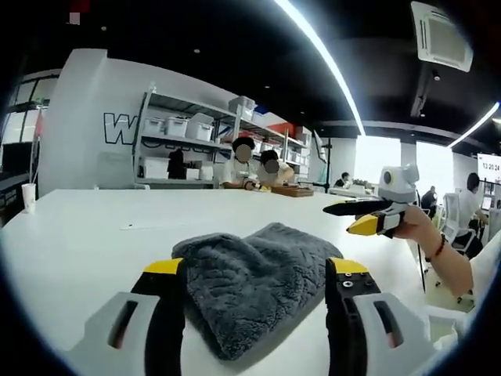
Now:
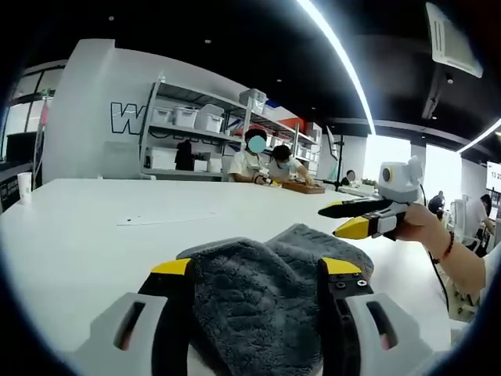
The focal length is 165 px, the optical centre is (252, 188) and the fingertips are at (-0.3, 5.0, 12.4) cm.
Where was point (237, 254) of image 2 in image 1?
[219, 244]
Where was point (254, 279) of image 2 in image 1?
[231, 262]
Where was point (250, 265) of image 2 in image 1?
[229, 253]
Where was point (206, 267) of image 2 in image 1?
[195, 254]
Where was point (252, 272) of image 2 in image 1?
[230, 258]
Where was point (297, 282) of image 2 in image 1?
[265, 265]
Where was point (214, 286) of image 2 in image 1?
[201, 267]
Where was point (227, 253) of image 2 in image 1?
[211, 244]
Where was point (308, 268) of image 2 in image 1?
[276, 255]
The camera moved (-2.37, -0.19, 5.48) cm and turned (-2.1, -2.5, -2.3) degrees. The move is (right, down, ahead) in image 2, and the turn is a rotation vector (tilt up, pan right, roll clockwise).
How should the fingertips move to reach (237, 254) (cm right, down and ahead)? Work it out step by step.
Same point in image 1: (219, 244)
Lens distortion: small
Without the rotation = (219, 244) rotated by (2.1, 2.5, 2.3) degrees = (225, 236)
Parallax in y = 236 − 254 = -18 px
Pixels from centre = 236 − 188 = 48 px
Depth = (focal length × move down − pixels from centre × move ahead) / parallax = (165 × (-0.19) − 48 × 5.48) / (-18) = (-31.35 − 263.04) / (-18) = -294.39 / (-18) = 16.4 cm
Right of the camera ≈ -1.6 cm
Down from the camera ≈ 6.9 cm
From the fingertips = (right, down, depth) − fingertips = (-1.6, 6.9, 16.4) − (-0.3, 5.0, 12.4) = (-1.3, 1.9, 4.0) cm
Is that point where the fingertips would close? no
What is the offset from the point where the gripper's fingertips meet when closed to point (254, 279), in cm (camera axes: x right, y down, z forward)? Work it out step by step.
Same point in image 1: (231, 262)
Lens distortion: too large to triangulate
Depth ≈ 14.1 cm
Right of the camera ≈ 0.2 cm
Down from the camera ≈ 8.7 cm
From the fingertips = (right, down, depth) − fingertips = (0.2, 8.7, 14.1) − (-0.3, 5.0, 12.4) = (0.5, 3.7, 1.7) cm
Is that point where the fingertips would close? no
